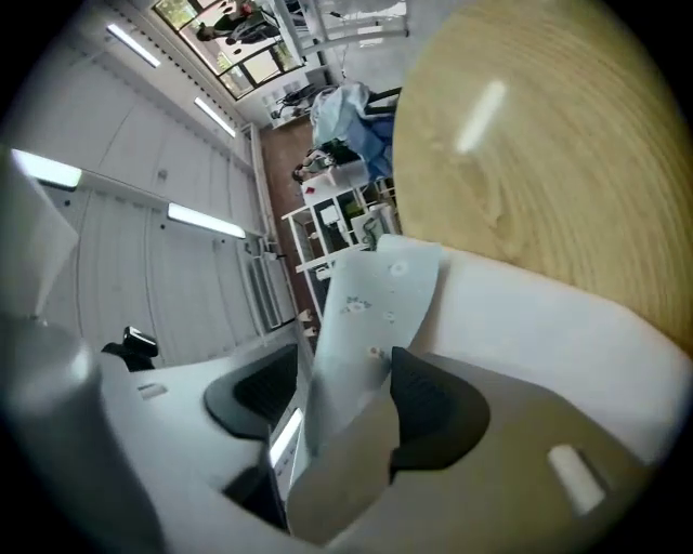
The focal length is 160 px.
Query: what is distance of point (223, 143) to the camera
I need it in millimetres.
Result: It's about 2310 mm away.
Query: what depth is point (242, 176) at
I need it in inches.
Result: About 122.8 in from the camera.
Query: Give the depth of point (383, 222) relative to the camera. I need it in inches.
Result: Its depth is about 82.1 in.
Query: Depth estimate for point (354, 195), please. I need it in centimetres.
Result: Point (354, 195) sits about 255.8 cm away.
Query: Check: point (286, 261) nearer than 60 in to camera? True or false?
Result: False.
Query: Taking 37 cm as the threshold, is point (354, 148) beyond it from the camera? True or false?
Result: True.
